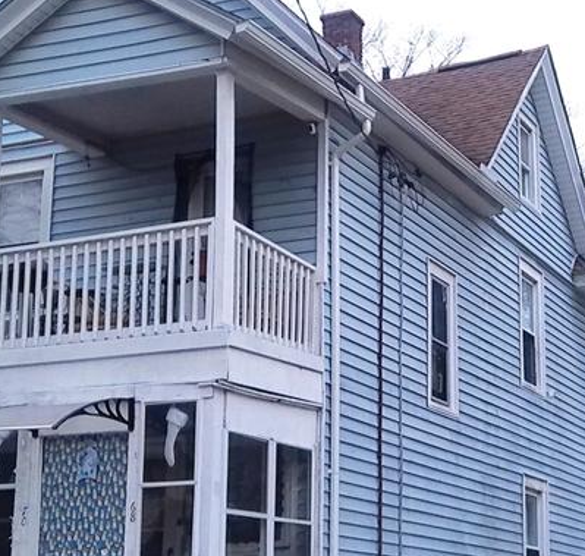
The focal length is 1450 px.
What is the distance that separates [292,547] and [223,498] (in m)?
1.36

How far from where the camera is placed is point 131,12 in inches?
502

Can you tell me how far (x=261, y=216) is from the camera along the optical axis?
547 inches

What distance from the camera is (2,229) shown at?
611 inches

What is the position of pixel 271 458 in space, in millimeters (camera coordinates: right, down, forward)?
(-177, 1557, 12486)

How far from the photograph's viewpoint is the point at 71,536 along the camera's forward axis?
12.8 meters

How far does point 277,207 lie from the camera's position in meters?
13.9

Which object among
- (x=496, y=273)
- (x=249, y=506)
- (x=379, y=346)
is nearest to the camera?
(x=249, y=506)

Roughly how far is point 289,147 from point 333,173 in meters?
0.50

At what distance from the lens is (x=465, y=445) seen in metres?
16.8

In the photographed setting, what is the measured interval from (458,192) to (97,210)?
14.9 feet

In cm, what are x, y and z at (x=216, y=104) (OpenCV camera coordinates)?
(-67, -153, 1277)

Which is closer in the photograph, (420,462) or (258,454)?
(258,454)

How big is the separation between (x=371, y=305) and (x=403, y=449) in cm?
159

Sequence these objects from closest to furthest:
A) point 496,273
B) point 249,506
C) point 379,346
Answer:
point 249,506, point 379,346, point 496,273

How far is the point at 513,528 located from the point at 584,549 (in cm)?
330

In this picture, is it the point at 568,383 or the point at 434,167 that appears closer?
the point at 434,167

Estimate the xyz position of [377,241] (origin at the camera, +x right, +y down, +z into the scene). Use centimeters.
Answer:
(86, -37, 1476)

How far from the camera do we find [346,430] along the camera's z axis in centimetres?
1372

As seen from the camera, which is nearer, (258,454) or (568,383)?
(258,454)

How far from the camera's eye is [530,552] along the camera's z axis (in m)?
18.9

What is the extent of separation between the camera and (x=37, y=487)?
42.7 feet

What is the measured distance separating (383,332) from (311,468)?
2.14 m
